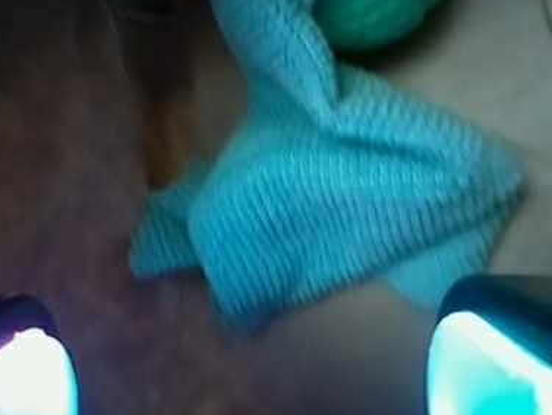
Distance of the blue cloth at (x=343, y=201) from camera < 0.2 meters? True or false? True
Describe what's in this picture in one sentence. A crumpled, ribbed blue cloth lies on a surface that's dark brown on one side and pale on the other, with a rounded green object at the top and two brightly lit gripper tips in the lower corners.
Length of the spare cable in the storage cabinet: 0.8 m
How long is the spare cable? 0.8 m
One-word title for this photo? Cloth
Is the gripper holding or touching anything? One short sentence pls It doesn't appear to be holding anything.
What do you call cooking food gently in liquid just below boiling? Simmering
